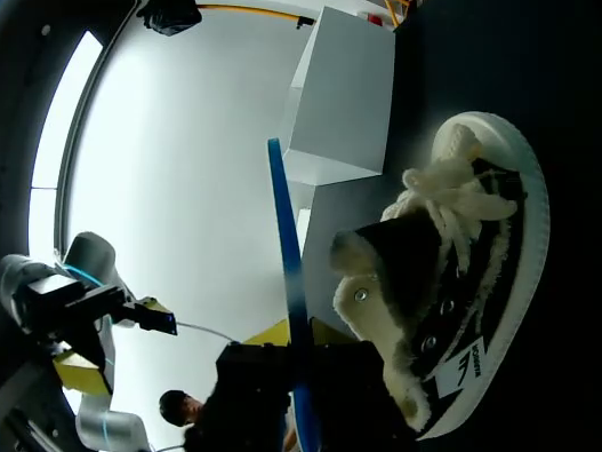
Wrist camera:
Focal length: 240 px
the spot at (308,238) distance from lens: 679mm.
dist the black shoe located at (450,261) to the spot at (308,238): 587mm.
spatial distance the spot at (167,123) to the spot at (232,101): 457mm.
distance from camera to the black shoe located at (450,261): 94mm.
